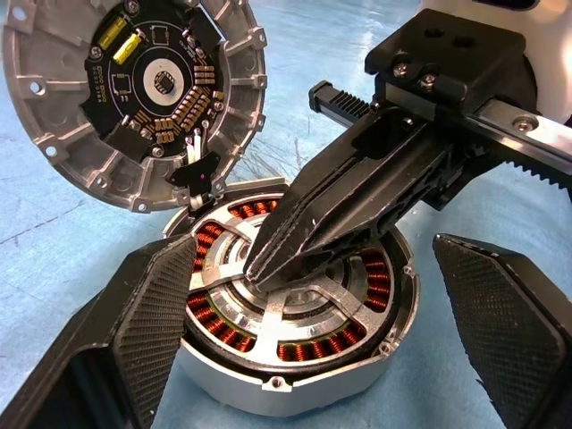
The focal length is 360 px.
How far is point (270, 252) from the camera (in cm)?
10.8
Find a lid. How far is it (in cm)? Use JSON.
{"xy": [113, 80], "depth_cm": 10.6}
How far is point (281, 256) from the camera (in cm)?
10.6
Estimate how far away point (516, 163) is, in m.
0.10
